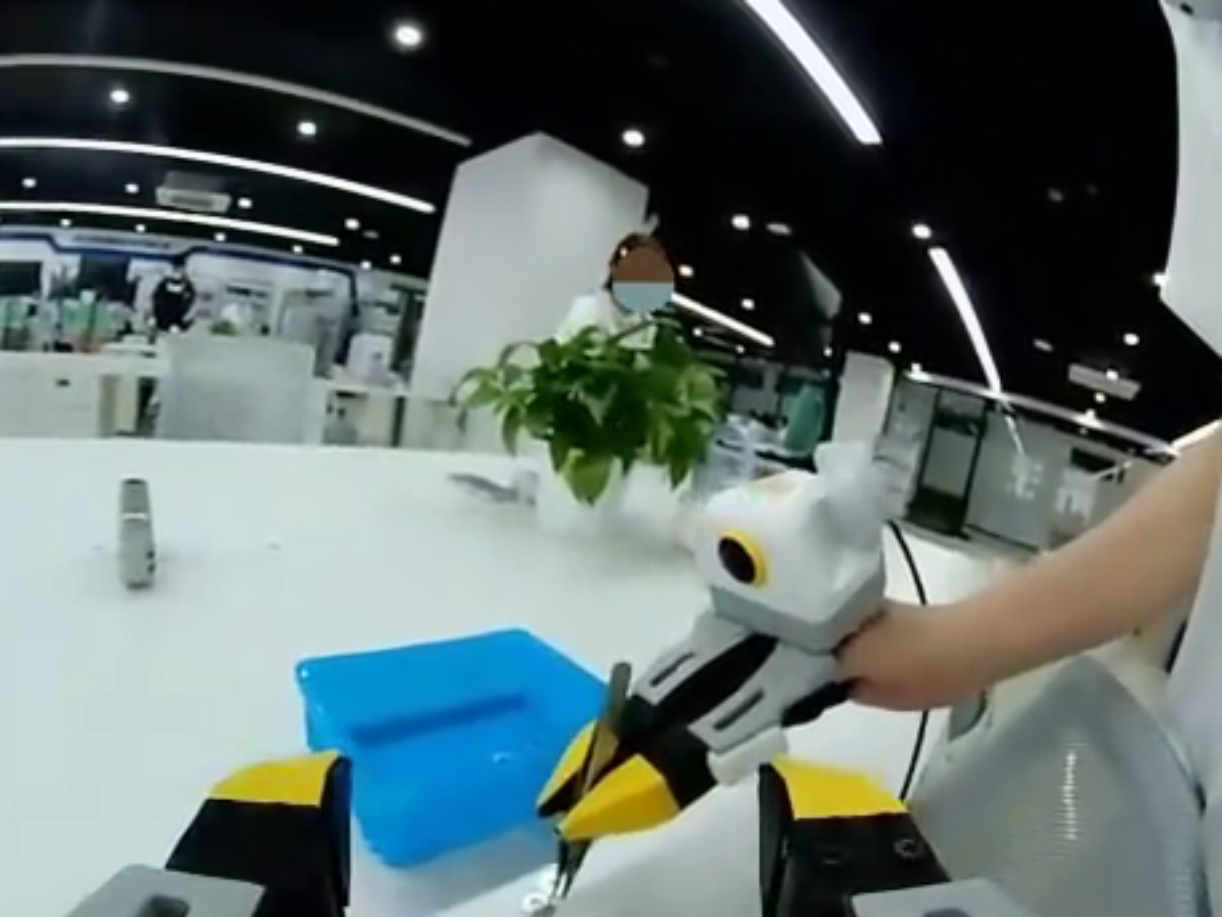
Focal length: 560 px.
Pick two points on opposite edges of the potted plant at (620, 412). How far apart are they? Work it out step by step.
True size ~ 33.3 cm
Edges: (501, 430), (718, 398)
Size in the image = sqrt((718 - 501)**2 + (430 - 398)**2) = 219 px
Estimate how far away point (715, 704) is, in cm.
24.5
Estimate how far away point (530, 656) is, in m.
0.38
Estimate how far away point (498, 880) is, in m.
0.22
